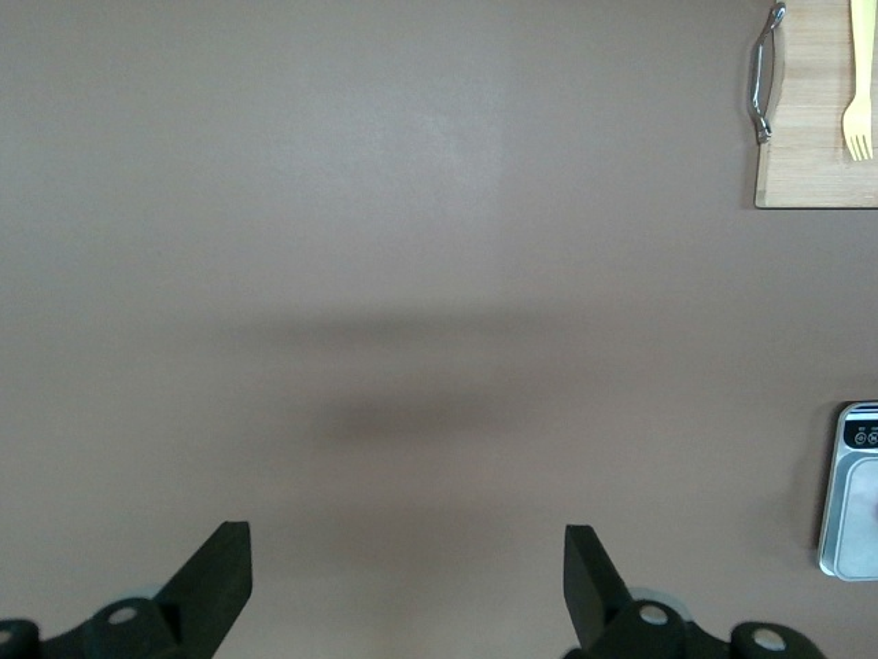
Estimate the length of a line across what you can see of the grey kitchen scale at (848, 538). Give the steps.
Real span ≈ 19.3 cm
Edges: (848, 407), (848, 580)
Apparent span = 580 - 407 = 173 px
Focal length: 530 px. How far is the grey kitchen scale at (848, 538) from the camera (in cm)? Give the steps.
Distance = focal length × real span / apparent span = 530 × 19.3 / 173 = 59.1 cm
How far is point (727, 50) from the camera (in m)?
0.49
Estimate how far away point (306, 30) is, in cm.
46.0
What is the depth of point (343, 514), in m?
0.56
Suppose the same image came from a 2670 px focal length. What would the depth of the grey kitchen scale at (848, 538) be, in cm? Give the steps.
Distance = focal length × real span / apparent span = 2670 × 19.3 / 173 = 297.9 cm
